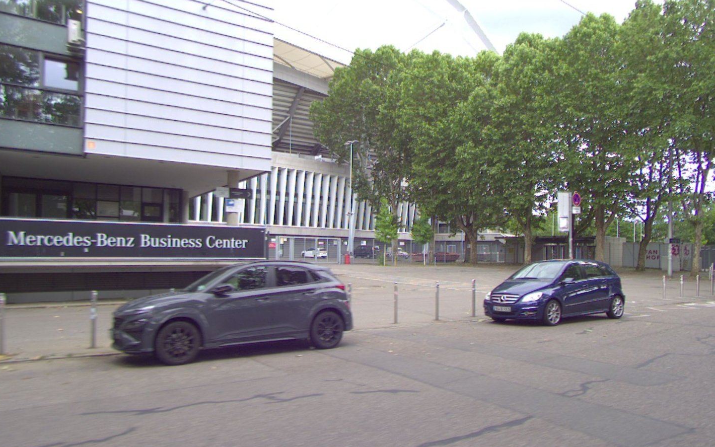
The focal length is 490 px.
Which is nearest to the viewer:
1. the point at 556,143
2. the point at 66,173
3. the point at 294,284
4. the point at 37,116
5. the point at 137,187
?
the point at 294,284

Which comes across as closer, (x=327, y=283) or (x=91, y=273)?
(x=327, y=283)

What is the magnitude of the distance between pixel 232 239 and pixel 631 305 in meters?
13.3

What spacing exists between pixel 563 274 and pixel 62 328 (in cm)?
1161

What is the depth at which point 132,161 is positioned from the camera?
15.9 metres

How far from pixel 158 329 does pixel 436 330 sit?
18.8 feet

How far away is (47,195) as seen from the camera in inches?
764

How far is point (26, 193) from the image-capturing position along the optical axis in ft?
62.4

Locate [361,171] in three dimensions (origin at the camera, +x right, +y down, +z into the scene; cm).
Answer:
(55, -680, 6767)

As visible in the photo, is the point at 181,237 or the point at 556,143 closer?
the point at 181,237

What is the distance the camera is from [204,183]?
70.2 feet

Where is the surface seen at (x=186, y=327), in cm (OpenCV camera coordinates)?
(-265, 155, 743)

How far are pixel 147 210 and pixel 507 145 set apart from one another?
32695 mm

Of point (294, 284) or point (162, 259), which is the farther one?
point (162, 259)

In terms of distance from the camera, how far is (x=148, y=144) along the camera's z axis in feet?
48.2

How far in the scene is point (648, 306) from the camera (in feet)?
52.2

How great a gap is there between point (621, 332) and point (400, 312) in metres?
5.59

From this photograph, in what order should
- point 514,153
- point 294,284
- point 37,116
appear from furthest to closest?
point 514,153 → point 37,116 → point 294,284

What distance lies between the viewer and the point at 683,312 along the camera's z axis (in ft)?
45.0

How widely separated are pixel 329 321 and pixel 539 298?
569cm

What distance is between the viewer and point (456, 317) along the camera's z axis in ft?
42.9

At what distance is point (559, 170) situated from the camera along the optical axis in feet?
131

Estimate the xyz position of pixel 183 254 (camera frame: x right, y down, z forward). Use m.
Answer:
(-5.47, 0.93, 15.17)
